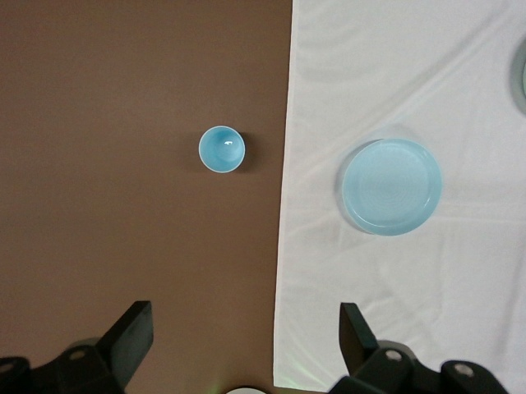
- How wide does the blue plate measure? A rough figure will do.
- 0.19 metres.
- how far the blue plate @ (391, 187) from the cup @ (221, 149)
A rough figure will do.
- 0.33 metres.
